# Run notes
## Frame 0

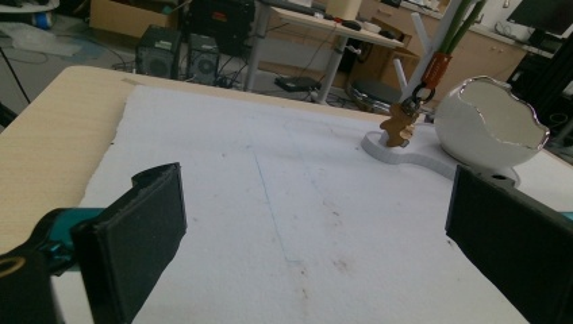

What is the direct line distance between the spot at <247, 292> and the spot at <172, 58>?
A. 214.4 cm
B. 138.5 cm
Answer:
B.
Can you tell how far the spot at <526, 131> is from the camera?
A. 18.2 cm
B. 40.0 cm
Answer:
B.
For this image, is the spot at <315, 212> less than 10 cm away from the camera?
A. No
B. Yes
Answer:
A.
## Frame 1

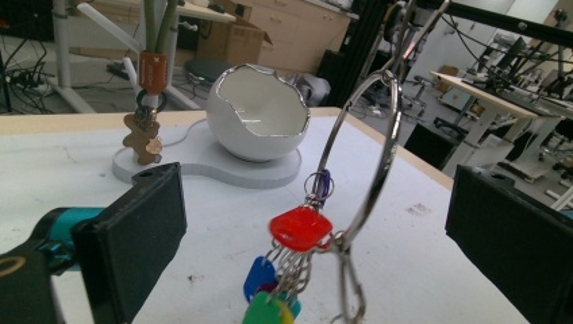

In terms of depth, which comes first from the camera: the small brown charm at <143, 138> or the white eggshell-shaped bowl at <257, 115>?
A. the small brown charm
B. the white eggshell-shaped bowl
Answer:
A.
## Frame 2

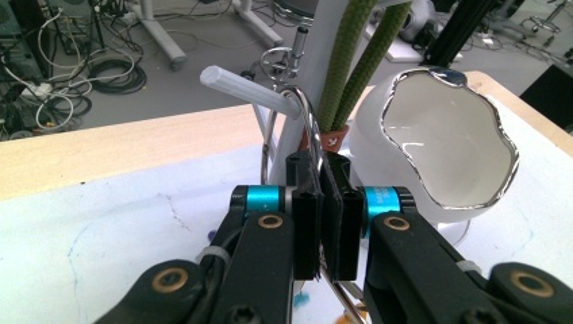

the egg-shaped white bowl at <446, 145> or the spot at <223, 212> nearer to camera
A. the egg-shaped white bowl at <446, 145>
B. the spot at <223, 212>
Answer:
B.
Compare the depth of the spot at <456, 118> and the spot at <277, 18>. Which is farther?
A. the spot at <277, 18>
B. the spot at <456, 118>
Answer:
A.
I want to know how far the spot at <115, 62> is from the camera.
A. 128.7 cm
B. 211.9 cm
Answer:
A.
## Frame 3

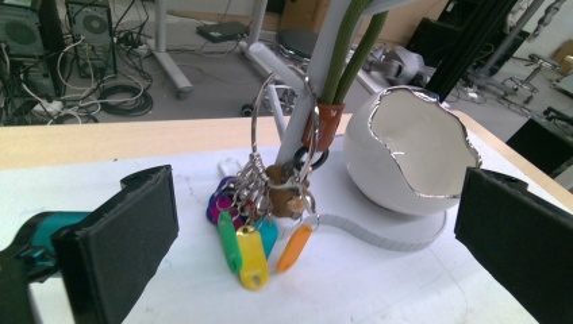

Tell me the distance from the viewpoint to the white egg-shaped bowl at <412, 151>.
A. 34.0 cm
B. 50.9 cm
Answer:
A.
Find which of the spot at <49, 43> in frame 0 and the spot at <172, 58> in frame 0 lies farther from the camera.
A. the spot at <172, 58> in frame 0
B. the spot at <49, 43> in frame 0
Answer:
B.
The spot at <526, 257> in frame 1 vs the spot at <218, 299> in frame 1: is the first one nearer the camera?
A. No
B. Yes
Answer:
B.
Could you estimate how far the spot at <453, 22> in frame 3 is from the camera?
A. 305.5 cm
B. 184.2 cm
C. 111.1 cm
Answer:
A.
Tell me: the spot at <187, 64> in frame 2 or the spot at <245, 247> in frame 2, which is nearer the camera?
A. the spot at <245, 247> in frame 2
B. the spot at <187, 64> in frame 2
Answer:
A.
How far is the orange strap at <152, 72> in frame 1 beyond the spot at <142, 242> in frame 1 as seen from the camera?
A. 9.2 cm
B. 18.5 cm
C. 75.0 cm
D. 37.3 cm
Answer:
B.
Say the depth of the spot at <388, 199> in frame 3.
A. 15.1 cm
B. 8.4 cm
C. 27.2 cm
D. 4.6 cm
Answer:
C.
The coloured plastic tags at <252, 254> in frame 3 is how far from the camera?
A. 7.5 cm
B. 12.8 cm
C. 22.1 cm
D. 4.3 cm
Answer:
C.
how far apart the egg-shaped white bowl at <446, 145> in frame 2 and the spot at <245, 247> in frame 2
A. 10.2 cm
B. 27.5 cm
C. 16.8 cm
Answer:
B.
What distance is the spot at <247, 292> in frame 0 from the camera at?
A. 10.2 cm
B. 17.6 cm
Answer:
B.
